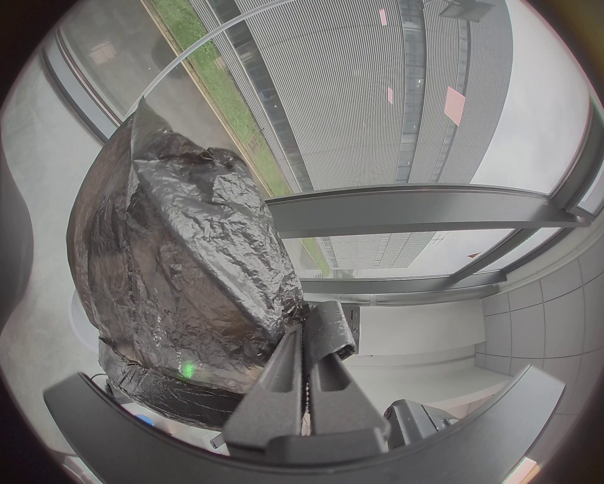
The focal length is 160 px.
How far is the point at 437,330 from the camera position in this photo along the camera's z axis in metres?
1.78

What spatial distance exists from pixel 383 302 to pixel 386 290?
38.1 cm

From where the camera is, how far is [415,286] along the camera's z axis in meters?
1.68

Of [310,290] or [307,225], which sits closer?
[307,225]

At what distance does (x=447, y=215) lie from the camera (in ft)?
1.50

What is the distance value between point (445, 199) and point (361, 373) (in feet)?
8.74

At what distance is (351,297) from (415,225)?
178.9cm

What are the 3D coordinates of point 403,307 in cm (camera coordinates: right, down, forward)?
(140.3, 89.0, 194.9)

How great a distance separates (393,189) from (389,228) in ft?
0.55

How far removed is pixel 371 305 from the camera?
2.03 m

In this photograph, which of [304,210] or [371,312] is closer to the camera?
[304,210]

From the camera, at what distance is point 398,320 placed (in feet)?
6.30

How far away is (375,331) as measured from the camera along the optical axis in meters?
1.94

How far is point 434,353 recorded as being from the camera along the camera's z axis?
5.844ft

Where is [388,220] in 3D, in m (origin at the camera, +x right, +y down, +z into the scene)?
(0.299, -0.079, 0.519)

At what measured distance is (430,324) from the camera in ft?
5.99

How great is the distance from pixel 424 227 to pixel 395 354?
7.740 feet

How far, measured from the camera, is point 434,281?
1.61 m

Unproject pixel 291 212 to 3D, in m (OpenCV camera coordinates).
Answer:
(-0.041, -0.124, 0.656)

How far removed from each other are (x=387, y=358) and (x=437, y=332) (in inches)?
33.49
